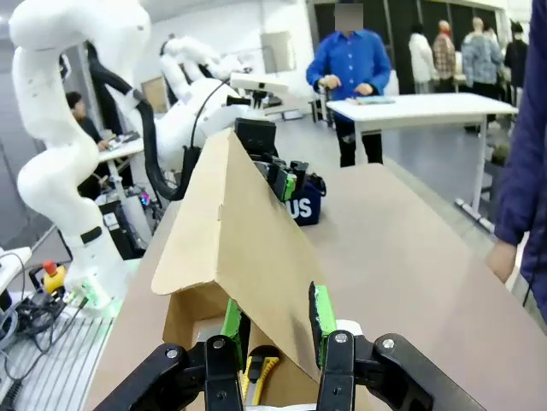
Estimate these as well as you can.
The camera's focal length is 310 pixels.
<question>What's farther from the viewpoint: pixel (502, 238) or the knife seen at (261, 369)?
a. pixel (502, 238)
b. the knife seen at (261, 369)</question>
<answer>a. pixel (502, 238)</answer>
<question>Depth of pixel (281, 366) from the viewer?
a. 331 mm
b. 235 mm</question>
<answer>a. 331 mm</answer>
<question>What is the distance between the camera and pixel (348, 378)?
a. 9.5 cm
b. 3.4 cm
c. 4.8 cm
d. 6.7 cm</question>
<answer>a. 9.5 cm</answer>
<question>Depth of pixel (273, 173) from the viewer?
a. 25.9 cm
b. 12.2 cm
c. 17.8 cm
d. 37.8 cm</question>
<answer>d. 37.8 cm</answer>
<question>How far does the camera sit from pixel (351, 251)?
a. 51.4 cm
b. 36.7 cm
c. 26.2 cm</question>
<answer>a. 51.4 cm</answer>
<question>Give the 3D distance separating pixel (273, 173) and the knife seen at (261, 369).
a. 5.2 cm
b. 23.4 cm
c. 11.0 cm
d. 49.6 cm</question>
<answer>b. 23.4 cm</answer>
